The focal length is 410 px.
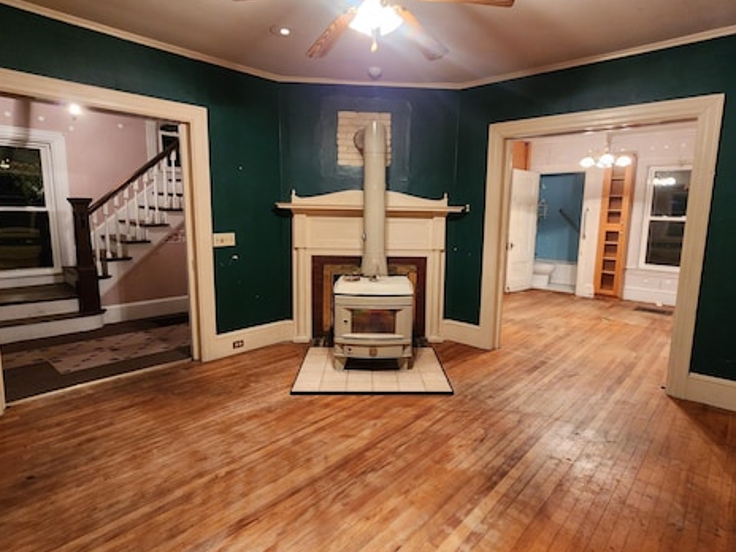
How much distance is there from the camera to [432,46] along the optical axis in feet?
7.67

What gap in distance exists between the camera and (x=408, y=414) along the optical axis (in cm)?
272

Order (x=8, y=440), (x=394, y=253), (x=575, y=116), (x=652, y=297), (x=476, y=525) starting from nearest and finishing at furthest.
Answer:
(x=476, y=525), (x=8, y=440), (x=575, y=116), (x=394, y=253), (x=652, y=297)

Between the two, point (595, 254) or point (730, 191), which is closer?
point (730, 191)

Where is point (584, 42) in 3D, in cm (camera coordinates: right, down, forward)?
(152, -164, 282)

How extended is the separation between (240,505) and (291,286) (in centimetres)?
250

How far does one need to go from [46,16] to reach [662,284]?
7503mm

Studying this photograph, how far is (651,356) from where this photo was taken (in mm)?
3825

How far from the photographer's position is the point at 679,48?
275 cm

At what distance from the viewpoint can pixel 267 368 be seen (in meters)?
3.51

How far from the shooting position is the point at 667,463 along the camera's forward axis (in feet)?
7.14

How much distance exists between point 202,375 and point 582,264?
19.7ft

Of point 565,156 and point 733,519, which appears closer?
point 733,519

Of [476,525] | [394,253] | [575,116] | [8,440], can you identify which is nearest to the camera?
[476,525]

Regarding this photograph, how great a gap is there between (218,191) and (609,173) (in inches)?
232

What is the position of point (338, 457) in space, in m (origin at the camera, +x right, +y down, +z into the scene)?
(-0.15, 0.98, 2.25)

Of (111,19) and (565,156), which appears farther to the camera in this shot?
(565,156)

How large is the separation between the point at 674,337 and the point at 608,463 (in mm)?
1325

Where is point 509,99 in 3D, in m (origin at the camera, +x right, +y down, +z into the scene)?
(1.27, -1.57, 3.61)

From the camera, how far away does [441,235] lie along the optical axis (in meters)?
4.08

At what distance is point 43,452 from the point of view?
232 cm

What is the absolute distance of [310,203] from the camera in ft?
13.0

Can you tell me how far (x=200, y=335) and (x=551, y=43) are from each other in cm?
358
